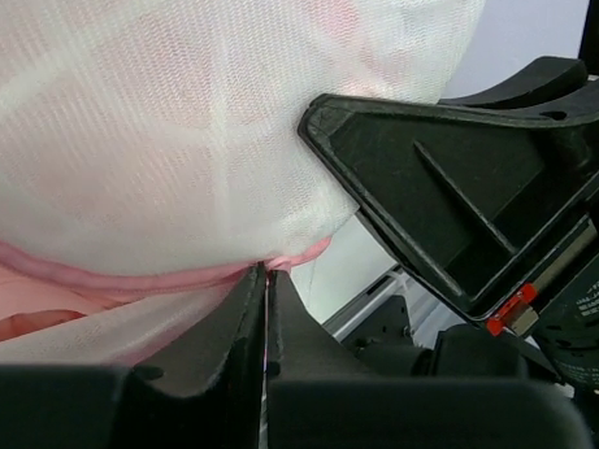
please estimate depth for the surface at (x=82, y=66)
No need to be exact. Roughly 4in.
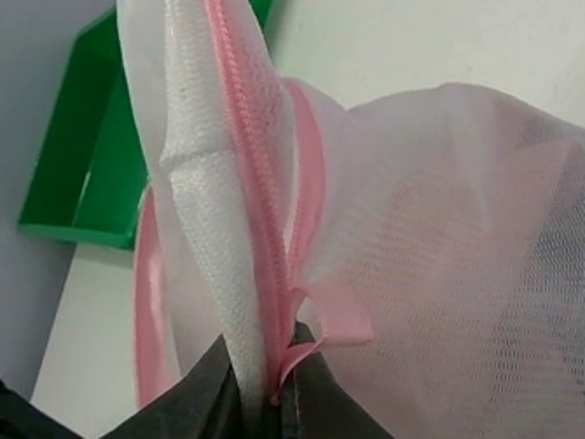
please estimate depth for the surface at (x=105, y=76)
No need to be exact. Roughly 32in.
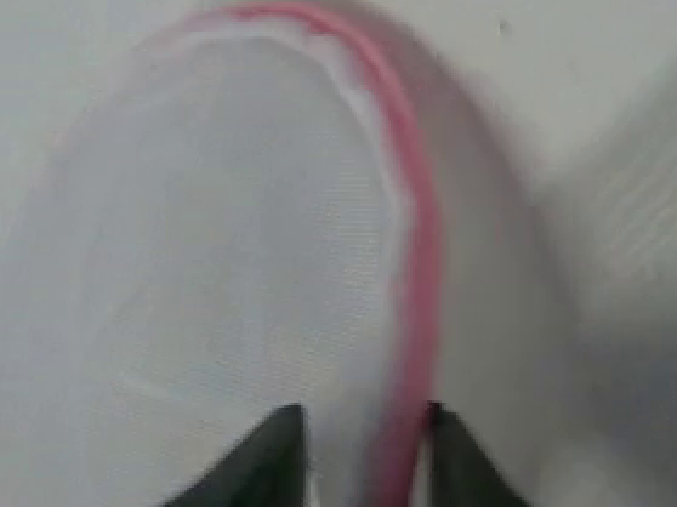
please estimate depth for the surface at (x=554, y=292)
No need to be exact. Roughly 6in.
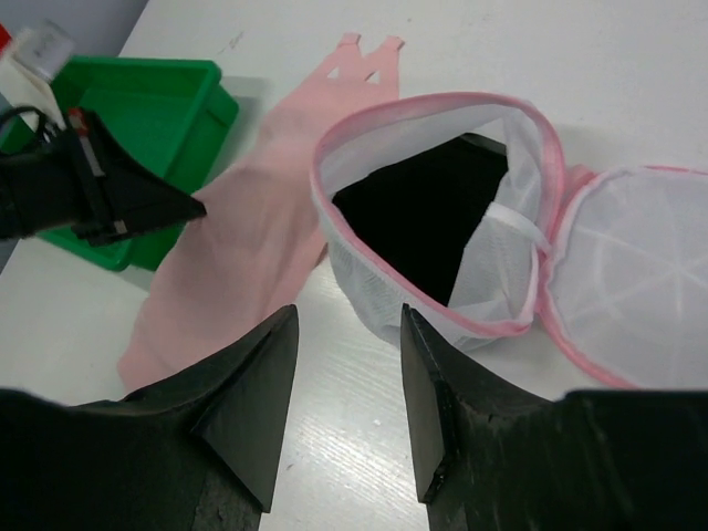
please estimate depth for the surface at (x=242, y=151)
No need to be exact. Roughly 19in.
